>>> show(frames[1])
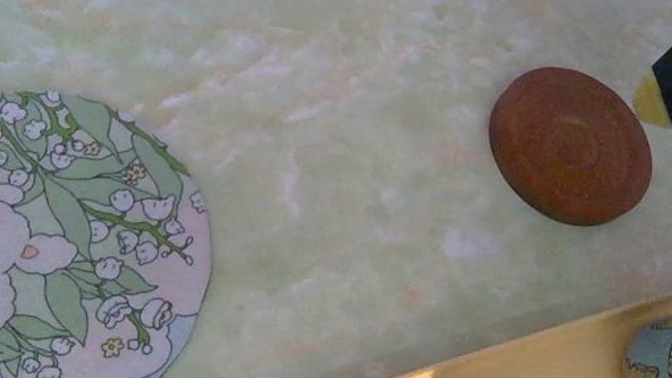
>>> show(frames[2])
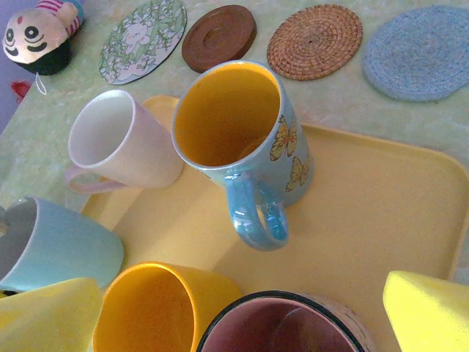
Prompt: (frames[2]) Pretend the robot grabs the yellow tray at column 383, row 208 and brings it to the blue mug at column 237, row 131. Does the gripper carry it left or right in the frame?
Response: left

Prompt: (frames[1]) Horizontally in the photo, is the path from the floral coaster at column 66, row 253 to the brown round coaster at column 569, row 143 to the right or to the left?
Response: right

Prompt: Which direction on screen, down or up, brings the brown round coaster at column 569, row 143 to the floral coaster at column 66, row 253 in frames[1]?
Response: down

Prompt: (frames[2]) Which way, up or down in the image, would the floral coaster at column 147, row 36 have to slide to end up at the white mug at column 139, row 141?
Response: down

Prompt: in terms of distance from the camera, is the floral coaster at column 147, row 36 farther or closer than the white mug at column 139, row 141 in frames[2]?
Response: farther

